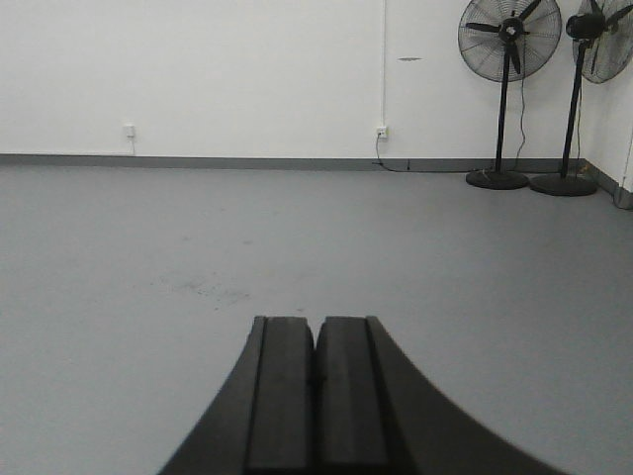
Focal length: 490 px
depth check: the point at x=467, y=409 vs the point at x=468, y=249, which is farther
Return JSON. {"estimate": "point at x=468, y=249"}
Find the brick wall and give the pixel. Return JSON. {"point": null}
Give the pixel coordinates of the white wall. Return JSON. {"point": [247, 79]}
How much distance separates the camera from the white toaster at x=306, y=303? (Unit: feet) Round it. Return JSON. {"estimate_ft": null}
